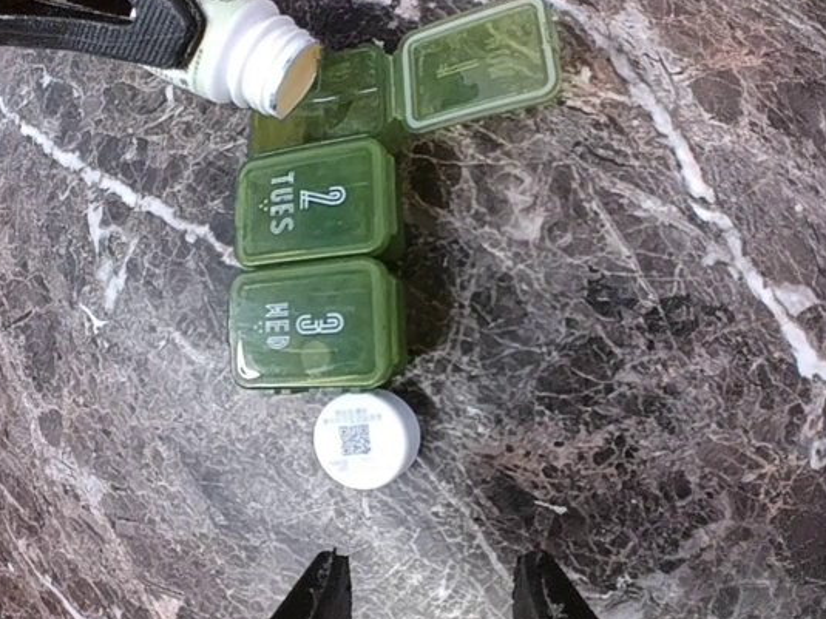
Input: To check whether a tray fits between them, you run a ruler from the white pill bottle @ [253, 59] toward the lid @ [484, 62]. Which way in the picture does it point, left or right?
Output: Right.
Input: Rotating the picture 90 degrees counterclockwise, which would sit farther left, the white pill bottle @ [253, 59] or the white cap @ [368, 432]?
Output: The white pill bottle.
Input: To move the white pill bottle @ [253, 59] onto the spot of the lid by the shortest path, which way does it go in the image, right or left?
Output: Right.
